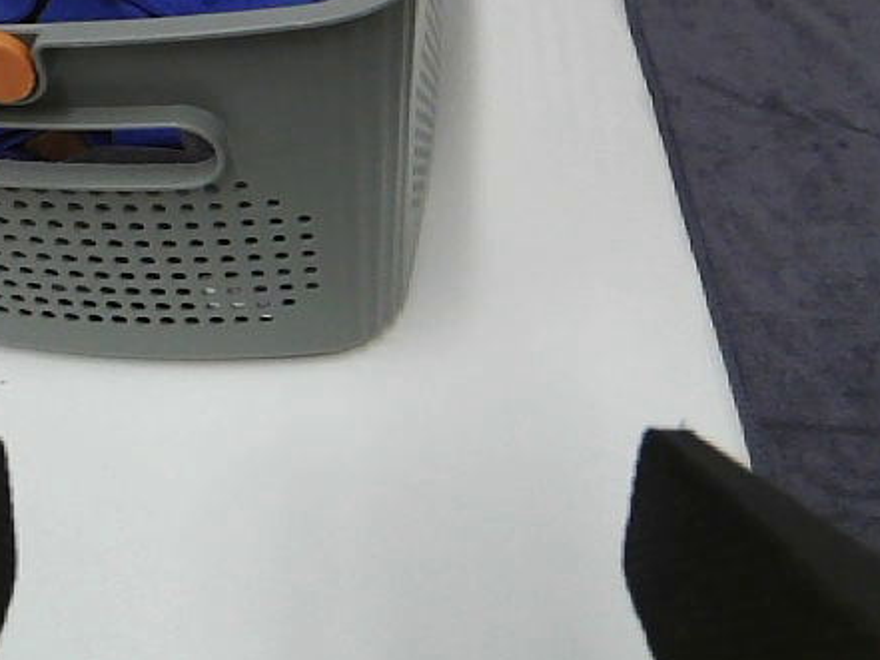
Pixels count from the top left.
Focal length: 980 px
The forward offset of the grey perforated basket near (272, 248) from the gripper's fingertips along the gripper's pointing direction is 9.6 in.
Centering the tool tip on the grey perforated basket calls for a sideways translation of 0.6 in to the left.
